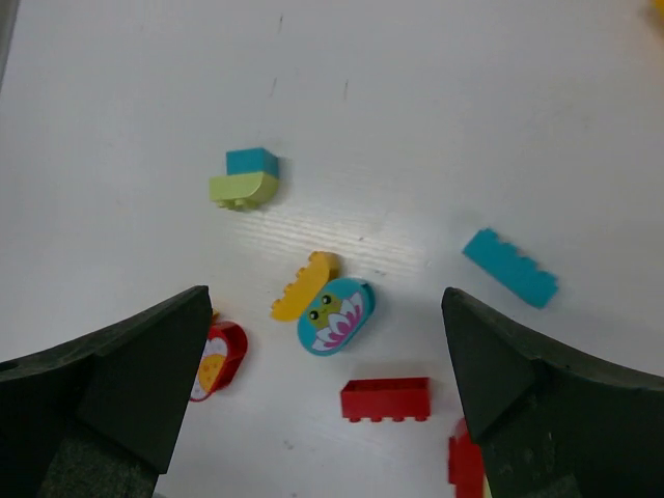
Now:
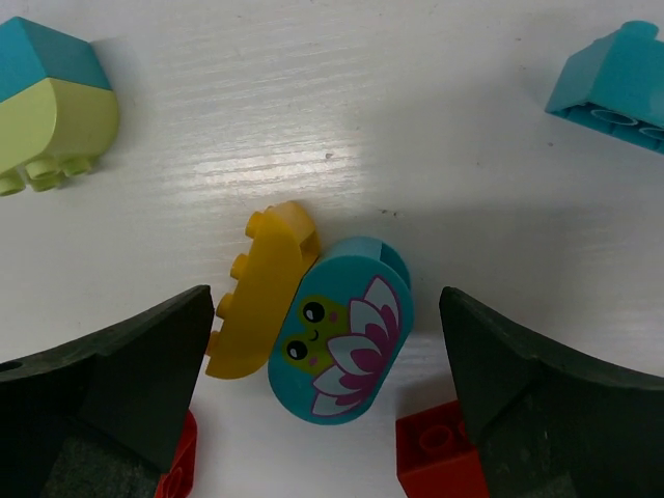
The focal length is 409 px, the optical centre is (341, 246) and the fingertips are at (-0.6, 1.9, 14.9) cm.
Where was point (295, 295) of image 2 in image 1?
[320, 290]
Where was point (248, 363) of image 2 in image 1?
[291, 315]
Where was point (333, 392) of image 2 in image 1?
[324, 339]
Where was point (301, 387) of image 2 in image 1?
[310, 333]
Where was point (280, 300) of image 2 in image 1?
[313, 291]
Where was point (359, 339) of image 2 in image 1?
[342, 317]
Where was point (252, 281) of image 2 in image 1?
[304, 280]
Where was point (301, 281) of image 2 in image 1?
[324, 285]
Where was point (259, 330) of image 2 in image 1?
[300, 302]
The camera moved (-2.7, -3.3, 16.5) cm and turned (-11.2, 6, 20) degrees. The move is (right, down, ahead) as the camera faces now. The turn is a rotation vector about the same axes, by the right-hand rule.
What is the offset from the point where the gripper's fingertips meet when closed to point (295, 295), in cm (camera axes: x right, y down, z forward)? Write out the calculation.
Same point in image 1: (320, 290)
Lens distortion: small
With the camera's turn undone = (320, 290) rotated by (11.2, -6, -20) degrees = (280, 223)
Parallax in y = 223 - 295 = -72 px
Pixels from centre = 223 - 246 = -23 px
Depth = (focal length · move down - pixels from centre · move ahead) / parallax = (409 · (-3.3) - (-23) · 16.5) / (-72) = (-1349.7 - (-379.5)) / (-72) = -970.2 / (-72) = 13.5 cm
Right of the camera = (x - centre x) · depth / focal length = (295 - 341) · 13.5 / 409 = -1.5 cm
Down from the camera = (y - centre y) · depth / focal length = (295 - 246) · 13.5 / 409 = 1.6 cm
Offset = (right, down, depth) - fingertips = (-1.5, 1.6, 13.5) - (-0.6, 1.9, 14.9) = (-0.9, -0.3, -1.4) cm
Would closing now pinch that exact spot? maybe
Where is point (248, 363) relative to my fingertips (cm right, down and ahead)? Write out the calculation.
Same point in image 1: (291, 315)
Lens distortion: small
With the camera's turn undone = (291, 315) rotated by (11.2, -6, -20) degrees = (262, 257)
Parallax in y = 257 - 363 = -106 px
Pixels from centre = 257 - 246 = 11 px
Depth = (focal length · move down - pixels from centre · move ahead) / parallax = (409 · (-3.3) - 11 · 16.5) / (-106) = (-1349.7 - 181.5) / (-106) = -1531.2 / (-106) = 14.4 cm
Right of the camera = (x - centre x) · depth / focal length = (248 - 341) · 14.4 / 409 = -3.3 cm
Down from the camera = (y - centre y) · depth / focal length = (363 - 246) · 14.4 / 409 = 4.1 cm
Offset = (right, down, depth) - fingertips = (-3.3, 4.1, 14.4) - (-0.6, 1.9, 14.9) = (-2.7, 2.2, -0.5) cm
Would closing now pinch that exact spot? maybe
